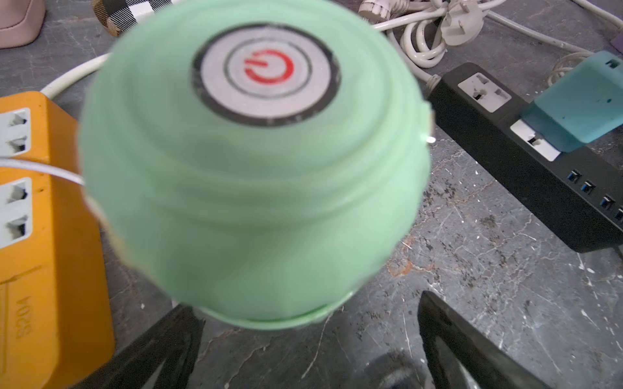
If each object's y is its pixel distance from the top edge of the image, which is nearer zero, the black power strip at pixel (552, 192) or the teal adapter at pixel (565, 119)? the teal adapter
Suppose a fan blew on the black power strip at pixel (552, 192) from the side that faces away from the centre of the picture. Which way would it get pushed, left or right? left
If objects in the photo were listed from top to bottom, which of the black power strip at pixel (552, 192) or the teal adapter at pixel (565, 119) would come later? the black power strip
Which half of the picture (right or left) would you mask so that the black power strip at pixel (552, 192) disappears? right
